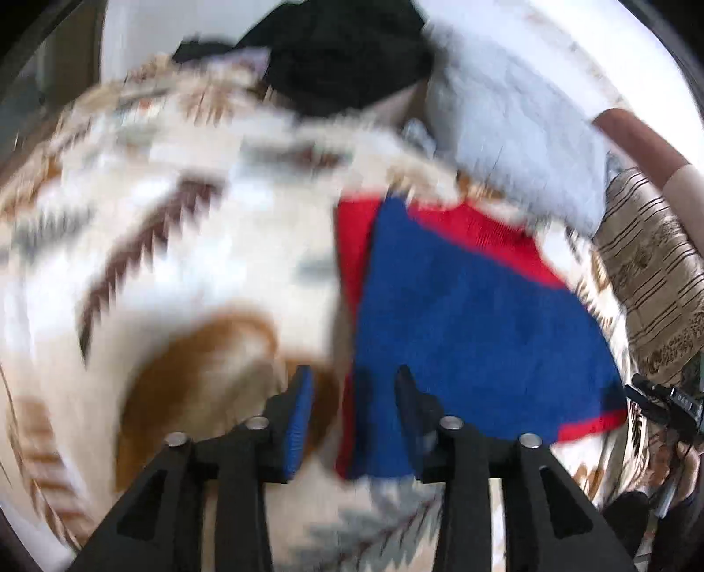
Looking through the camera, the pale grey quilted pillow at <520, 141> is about 15.0 inches away.
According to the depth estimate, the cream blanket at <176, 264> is 6.7 inches from the camera.
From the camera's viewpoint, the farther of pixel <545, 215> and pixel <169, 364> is pixel <545, 215>.
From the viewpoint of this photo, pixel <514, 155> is 15.0 inches away.
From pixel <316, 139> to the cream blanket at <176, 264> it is 10.8 inches.
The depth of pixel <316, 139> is 13.7 inches.
